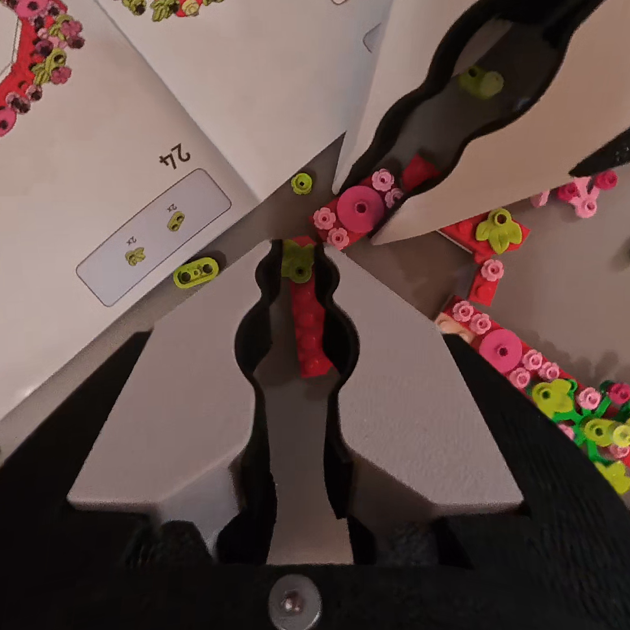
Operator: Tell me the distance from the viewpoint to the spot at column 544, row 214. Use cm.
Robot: Looks like 17.6cm.
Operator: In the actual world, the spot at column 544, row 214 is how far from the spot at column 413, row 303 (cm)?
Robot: About 6.2cm.
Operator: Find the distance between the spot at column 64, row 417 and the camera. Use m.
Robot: That's 0.077m.
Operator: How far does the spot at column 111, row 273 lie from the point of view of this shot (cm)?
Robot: Around 14.9cm.
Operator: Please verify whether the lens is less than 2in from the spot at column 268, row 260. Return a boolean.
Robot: false
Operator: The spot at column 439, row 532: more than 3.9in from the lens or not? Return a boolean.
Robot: false
